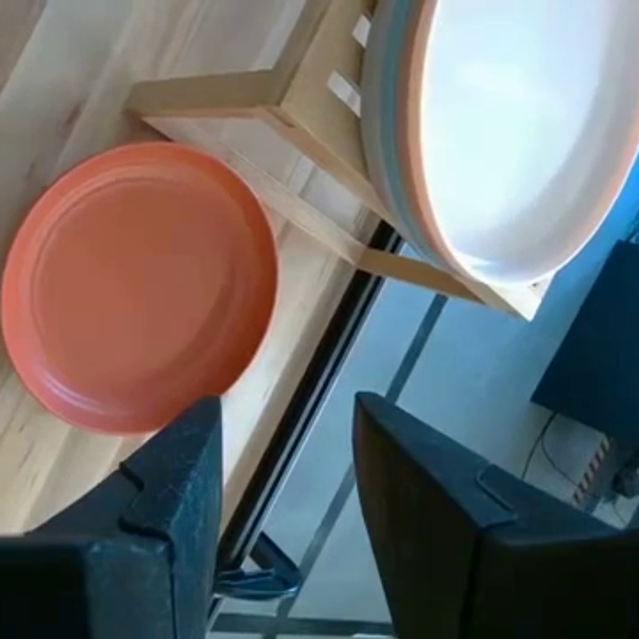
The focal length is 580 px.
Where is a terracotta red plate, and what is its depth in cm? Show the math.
Position in the image: (141, 284)
Edges: (10, 356), (265, 215)
Size in pixels = √((265 - 10)² + (356 - 215)²) = 291 px
Real size ≈ 19.5 cm
Depth = focal length × real size / size in pixels = 580 × 19.5 / 291 = 38.9 cm
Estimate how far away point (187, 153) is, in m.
0.366
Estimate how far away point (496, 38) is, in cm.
25.6
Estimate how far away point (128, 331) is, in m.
0.401
